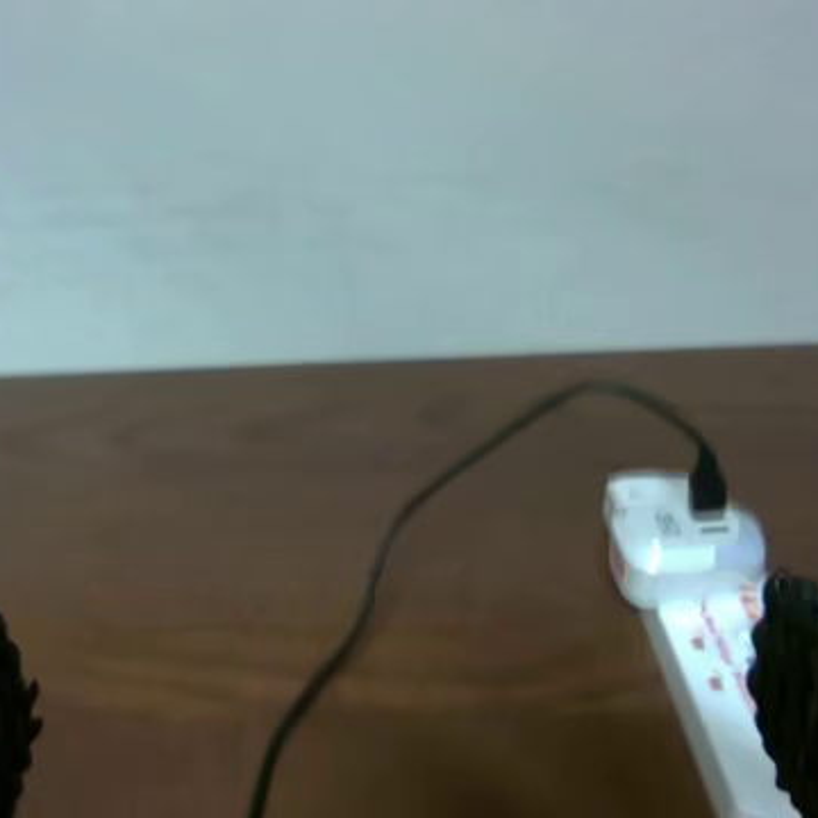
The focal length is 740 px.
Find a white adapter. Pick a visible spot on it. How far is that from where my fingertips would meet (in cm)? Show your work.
Where the fingertips would meet: at (366, 676), depth: about 9.5 cm
White adapter: at (685, 555), depth: about 34.8 cm
Forward = object depth - fingertip depth = 34.8 - 9.5 = 25.3 cm
Right of the fingertips: about 15.0 cm
Down from the fingertips: about 3.6 cm
Straight-line distance = sqrt(forward^2 + right^2 + down^2) = sqrt(25.3^2 + 15.0^2 + 3.6^2) = 29.6 cm
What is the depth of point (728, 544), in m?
0.349
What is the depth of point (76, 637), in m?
0.405
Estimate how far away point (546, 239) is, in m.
0.592
